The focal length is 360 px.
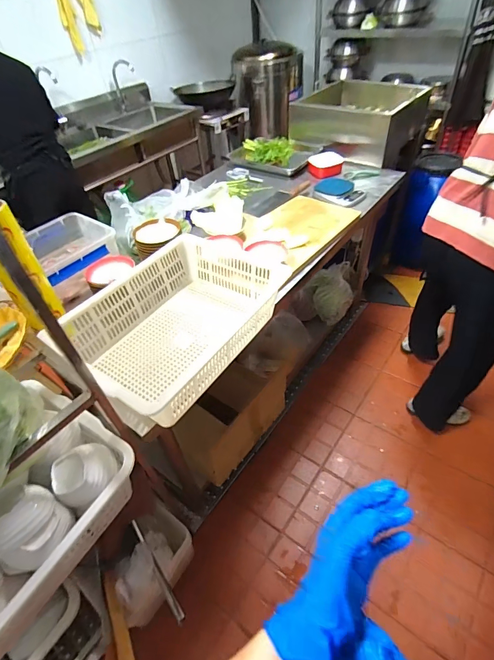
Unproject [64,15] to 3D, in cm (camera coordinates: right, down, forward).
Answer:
(-101.3, -174.6, 198.5)

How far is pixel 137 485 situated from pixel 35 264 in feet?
1.767

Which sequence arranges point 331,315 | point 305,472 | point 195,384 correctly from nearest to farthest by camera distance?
1. point 195,384
2. point 305,472
3. point 331,315

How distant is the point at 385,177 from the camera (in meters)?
1.384

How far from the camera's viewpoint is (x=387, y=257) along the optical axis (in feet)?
6.923

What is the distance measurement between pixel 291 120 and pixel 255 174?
1.062 ft

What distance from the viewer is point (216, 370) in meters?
0.800

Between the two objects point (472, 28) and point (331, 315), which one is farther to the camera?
point (472, 28)

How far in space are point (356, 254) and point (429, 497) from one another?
3.726ft

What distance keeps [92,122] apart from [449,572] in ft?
9.159

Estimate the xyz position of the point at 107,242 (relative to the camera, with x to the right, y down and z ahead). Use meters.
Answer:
(-0.420, -0.263, 1.072)

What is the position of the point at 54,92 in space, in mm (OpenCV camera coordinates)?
(-1034, -1272, 1916)

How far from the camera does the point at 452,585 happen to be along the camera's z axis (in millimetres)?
1055

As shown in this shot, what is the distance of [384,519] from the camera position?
0.377m

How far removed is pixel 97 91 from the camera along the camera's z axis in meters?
2.147

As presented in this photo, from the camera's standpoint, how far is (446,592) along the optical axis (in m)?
1.044

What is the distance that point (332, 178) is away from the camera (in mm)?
1420

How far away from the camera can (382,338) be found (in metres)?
1.774

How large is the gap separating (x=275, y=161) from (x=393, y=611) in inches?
65.06

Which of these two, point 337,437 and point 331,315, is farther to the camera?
point 331,315

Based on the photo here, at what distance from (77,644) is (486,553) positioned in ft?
4.209

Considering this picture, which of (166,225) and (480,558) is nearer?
(166,225)

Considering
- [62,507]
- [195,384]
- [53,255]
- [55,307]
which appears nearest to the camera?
[62,507]
